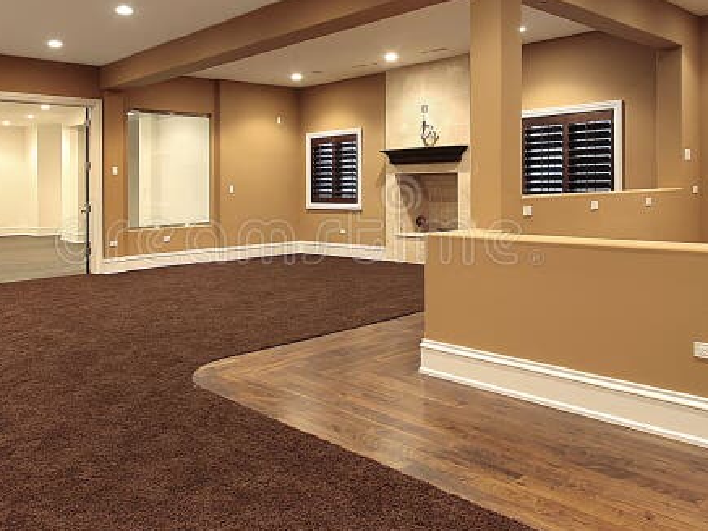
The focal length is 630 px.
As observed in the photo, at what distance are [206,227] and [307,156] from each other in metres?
2.21

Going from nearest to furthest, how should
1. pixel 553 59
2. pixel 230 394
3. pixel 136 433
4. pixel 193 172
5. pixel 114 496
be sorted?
pixel 114 496 → pixel 136 433 → pixel 230 394 → pixel 553 59 → pixel 193 172

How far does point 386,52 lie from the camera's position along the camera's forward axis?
799 centimetres

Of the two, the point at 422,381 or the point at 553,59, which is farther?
the point at 553,59

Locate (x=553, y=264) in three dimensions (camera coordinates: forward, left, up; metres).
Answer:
(3.48, -1.05, 0.01)

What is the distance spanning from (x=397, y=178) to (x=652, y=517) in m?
7.38

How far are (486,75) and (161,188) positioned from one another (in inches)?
249

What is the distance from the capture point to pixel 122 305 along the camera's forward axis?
6.15 meters

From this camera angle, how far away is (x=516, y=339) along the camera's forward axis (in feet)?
12.0

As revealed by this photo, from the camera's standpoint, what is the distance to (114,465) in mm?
2646

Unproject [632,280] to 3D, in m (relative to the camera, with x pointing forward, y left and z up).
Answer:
(3.20, -1.34, -0.06)

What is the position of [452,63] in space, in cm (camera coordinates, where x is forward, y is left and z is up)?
(852, -132, 275)

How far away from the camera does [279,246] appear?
10.5 metres

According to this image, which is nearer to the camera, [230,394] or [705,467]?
[705,467]

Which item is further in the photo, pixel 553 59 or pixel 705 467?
pixel 553 59

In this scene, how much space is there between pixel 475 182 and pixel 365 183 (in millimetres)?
5771

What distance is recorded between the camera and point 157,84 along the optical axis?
8.75 m

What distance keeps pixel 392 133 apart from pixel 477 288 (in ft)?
19.3

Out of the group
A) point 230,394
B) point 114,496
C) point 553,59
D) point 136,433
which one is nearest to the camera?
point 114,496

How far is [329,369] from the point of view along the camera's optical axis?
4.09 metres

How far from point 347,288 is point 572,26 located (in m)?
3.76

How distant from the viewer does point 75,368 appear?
13.2 feet

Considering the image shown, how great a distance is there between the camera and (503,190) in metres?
4.03
